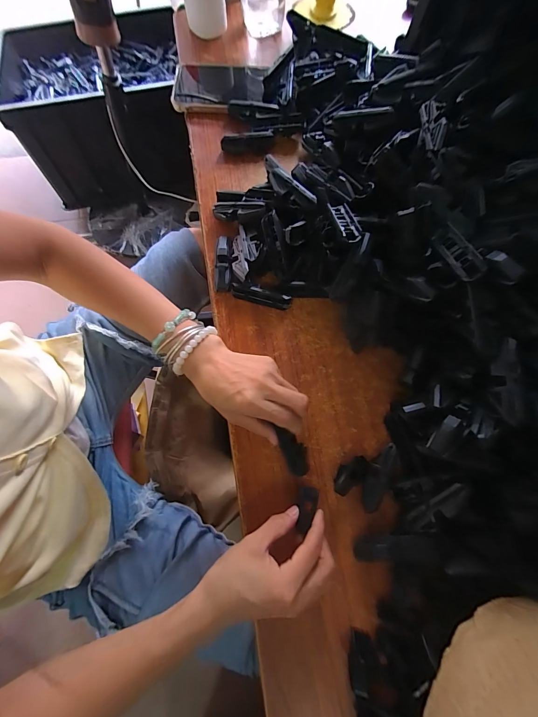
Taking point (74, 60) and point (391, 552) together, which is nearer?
point (391, 552)

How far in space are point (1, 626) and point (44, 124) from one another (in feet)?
4.453

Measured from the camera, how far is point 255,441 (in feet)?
1.134

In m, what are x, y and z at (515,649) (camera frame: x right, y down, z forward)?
(0.181, 0.213, 0.230)

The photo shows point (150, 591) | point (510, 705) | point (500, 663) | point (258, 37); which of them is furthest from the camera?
point (258, 37)

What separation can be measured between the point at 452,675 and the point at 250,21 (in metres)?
0.845

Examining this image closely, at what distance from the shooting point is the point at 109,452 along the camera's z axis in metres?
0.464

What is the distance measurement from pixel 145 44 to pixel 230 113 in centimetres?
89.2

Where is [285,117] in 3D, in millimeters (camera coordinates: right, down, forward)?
(22, -334, 435)

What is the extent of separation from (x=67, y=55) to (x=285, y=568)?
4.608 feet

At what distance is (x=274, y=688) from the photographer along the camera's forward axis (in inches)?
11.54

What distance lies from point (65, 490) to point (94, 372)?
0.173 meters

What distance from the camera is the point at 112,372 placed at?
0.468 m

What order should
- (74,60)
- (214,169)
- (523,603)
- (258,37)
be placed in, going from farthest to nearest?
1. (74,60)
2. (258,37)
3. (214,169)
4. (523,603)

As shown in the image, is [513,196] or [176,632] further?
[513,196]

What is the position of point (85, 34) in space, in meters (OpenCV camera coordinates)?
(-0.326, -0.575, 0.558)

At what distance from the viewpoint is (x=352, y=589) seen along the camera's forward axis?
311 millimetres

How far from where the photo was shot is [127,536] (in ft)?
1.290

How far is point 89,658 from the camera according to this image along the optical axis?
26.9 centimetres

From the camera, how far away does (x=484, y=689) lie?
8.88 inches

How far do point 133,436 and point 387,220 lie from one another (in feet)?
1.823

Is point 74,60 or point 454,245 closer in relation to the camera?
point 454,245

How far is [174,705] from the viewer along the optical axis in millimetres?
750
